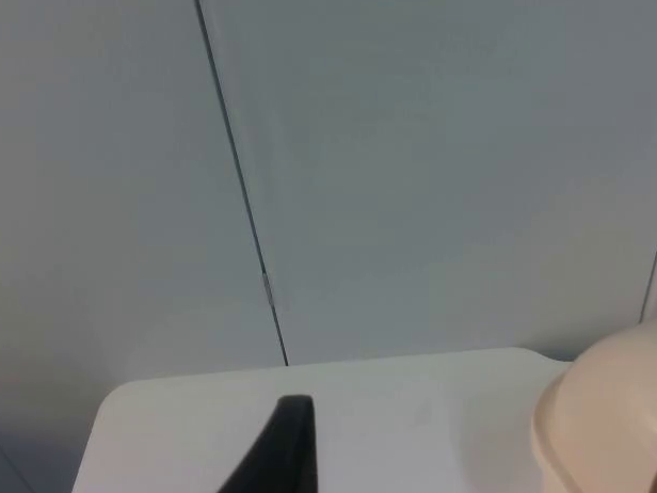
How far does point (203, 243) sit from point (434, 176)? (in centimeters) Approximately 22.8 cm.
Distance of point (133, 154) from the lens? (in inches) Approximately 22.2 in.
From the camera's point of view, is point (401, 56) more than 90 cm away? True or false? False.
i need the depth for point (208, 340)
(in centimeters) Approximately 72.2 cm.
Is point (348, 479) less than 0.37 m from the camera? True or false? False.
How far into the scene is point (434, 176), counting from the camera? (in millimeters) Approximately 589 mm.
